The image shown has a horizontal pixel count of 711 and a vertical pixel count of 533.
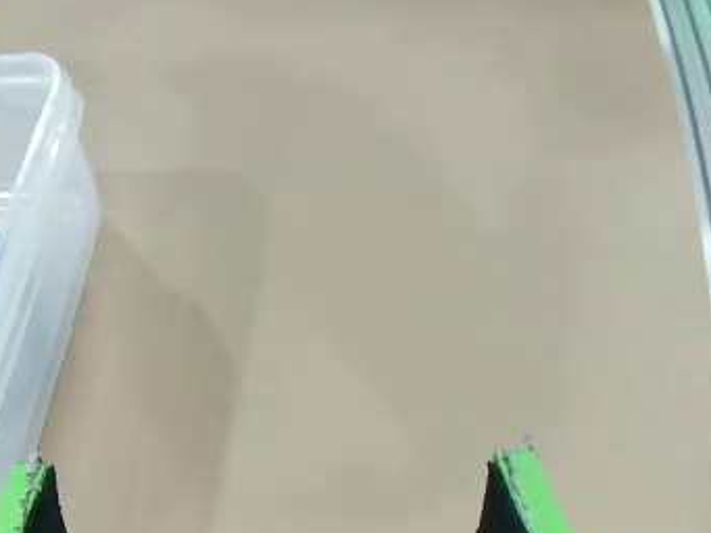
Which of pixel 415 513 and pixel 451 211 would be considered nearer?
pixel 415 513

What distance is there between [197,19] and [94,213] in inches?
8.34

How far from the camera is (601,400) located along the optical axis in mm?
383

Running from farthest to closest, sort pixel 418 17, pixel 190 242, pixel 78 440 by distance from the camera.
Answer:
pixel 418 17
pixel 190 242
pixel 78 440

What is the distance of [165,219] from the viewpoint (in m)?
0.470

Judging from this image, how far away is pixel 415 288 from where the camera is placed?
1.407ft

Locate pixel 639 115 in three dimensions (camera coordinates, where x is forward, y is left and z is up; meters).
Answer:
(0.490, -0.195, 0.106)

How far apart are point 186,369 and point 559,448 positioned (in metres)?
0.207

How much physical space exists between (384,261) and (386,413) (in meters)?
0.095

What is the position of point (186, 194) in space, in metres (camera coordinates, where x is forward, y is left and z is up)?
(0.480, 0.108, 0.048)

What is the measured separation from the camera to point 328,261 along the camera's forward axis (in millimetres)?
443

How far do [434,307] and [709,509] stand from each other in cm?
18.7

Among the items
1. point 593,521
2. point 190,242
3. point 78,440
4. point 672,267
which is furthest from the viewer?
point 190,242

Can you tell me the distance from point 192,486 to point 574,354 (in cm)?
21.6

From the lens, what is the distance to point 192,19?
0.581 meters

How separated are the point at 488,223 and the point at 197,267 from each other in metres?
0.177

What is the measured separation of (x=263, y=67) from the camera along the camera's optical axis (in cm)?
54.0

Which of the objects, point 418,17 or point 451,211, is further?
point 418,17

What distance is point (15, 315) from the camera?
33.7cm

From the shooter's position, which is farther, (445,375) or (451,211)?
(451,211)

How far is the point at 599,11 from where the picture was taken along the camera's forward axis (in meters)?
0.552

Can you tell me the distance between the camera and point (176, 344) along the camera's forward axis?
0.421 m

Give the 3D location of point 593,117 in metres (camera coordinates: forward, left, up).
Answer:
(0.490, -0.161, 0.102)
